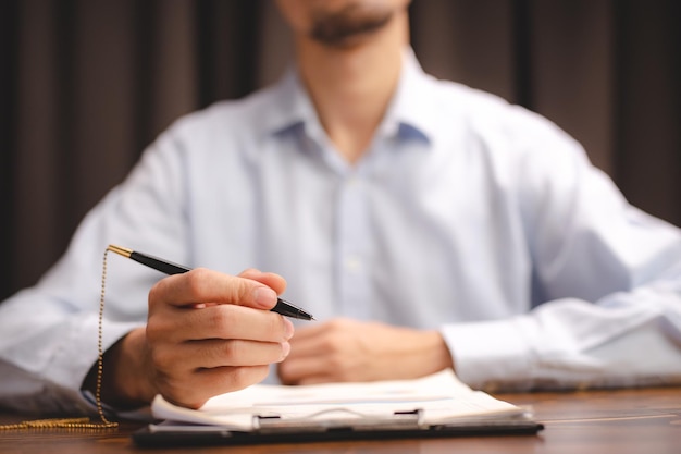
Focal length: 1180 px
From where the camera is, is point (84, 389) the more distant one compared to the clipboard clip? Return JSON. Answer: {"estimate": true}
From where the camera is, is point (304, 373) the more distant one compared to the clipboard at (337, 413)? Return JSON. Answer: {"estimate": true}
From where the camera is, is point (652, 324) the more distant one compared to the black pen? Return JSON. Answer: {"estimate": true}
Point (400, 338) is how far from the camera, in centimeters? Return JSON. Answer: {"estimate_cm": 96.8}
